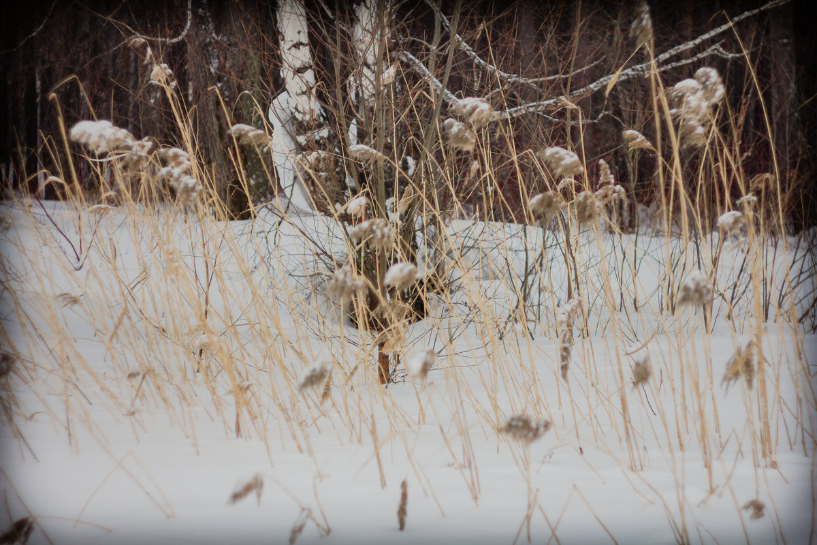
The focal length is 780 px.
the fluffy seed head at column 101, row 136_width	9 cm.
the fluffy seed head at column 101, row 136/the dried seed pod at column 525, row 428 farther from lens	The fluffy seed head.
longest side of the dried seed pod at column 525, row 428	12 cm.
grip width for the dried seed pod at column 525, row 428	6 cm.
